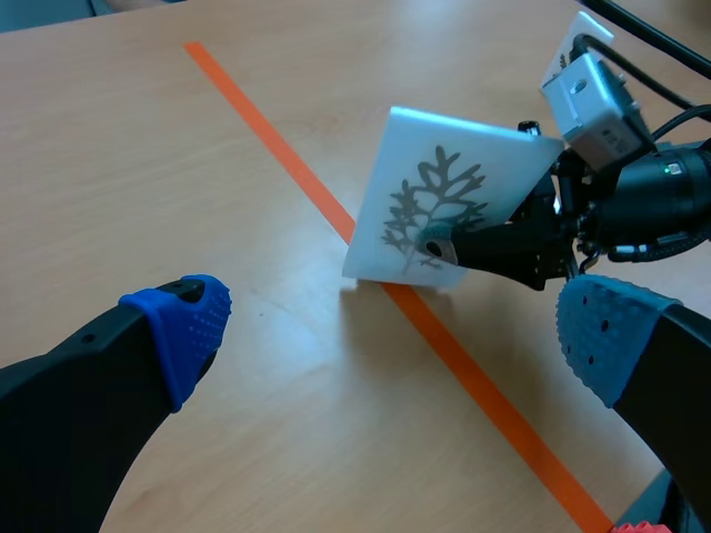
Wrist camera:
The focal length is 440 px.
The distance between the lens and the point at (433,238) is 27 cm.
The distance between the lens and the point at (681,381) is 8 cm.
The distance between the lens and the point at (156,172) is 37 cm.
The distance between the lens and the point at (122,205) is 34 cm.
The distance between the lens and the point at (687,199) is 22 cm.
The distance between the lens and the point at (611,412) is 30 cm.
